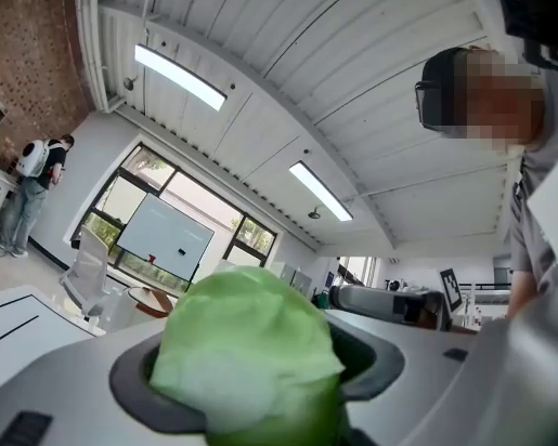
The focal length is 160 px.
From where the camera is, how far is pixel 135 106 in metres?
1.910

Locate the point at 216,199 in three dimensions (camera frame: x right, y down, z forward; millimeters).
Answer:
(-1293, -499, 3228)

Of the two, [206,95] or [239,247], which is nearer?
[206,95]

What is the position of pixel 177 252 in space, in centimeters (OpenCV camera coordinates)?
(-146.5, 42.4, 206.3)

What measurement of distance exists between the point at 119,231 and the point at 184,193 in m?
1.388

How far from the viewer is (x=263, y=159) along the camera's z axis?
2438 mm

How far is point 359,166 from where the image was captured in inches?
76.77

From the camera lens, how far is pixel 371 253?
3.536 meters

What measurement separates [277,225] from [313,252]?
1342mm

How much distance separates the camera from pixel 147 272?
2.196 m

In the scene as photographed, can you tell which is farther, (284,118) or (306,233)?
(306,233)

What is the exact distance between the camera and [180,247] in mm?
2105

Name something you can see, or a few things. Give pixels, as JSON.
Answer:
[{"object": "vegetable", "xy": [237, 327]}, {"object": "ribbed white ceiling", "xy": [264, 55]}]

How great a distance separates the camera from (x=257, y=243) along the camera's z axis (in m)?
3.677

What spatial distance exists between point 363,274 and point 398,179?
5.825 m

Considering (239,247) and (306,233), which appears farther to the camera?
(306,233)

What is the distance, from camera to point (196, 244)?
226.0cm

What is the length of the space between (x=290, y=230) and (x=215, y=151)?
2.312 m
